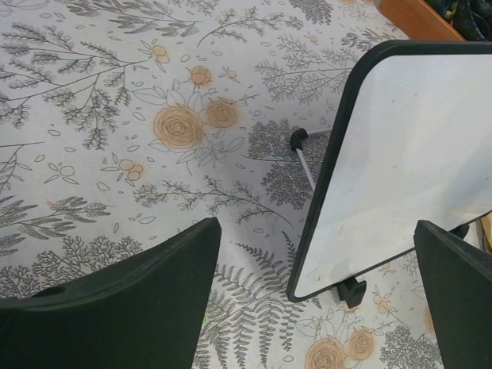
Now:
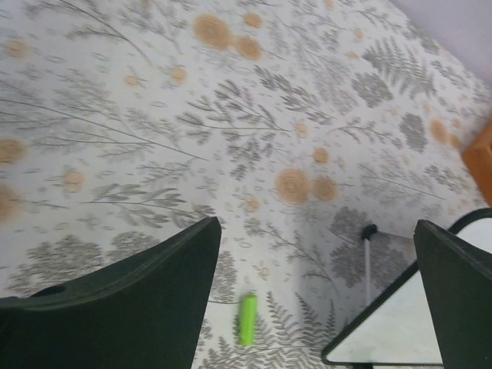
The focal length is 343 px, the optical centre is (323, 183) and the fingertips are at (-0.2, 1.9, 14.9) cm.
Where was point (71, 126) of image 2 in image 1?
out of view
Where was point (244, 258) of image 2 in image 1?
[154, 234]
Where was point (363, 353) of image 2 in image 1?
[342, 269]
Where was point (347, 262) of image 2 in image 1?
[285, 183]
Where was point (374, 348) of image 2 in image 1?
[350, 258]
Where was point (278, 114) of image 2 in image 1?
[118, 45]
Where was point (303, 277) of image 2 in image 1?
[239, 222]
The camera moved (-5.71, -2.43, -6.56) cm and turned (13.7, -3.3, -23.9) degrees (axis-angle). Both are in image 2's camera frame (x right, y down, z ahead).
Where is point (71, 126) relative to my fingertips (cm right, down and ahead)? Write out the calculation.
Same point in image 1: out of view, so can't triangulate
Estimated depth ≈ 26.5 cm
Right of the camera ≈ -19.9 cm
Down from the camera ≈ -4.4 cm
Offset = (right, down, depth) - fingertips = (-19.9, -4.4, 26.5) - (-0.2, 1.9, 14.9) = (-19.7, -6.3, 11.6) cm
Between the fingers? no
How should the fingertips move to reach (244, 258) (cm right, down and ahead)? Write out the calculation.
Same point in image 1: (154, 234)
Lens distortion: small
Without the rotation = (154, 234) rotated by (-13.7, 3.3, 23.9) degrees = (148, 245)
Parallax in x = 148 - 244 = -96 px
Pixels from centre = 148 - 323 = -175 px
Depth = (focal length × move right - pixels from centre × move ahead) / parallax = (343 × (-5.71) - (-175) × (-6.56)) / (-96) = (-1958.53 - 1148) / (-96) = -3106.53 / (-96) = 32.4 cm
Right of the camera = (x - centre x) × depth / focal length = (244 - 323) × 32.4 / 343 = -7.5 cm
Down from the camera = (y - centre y) × depth / focal length = (258 - 183) × 32.4 / 343 = 7.1 cm
Offset = (right, down, depth) - fingertips = (-7.5, 7.1, 32.4) - (-0.2, 1.9, 14.9) = (-7.3, 5.2, 17.5) cm
Between the fingers? no
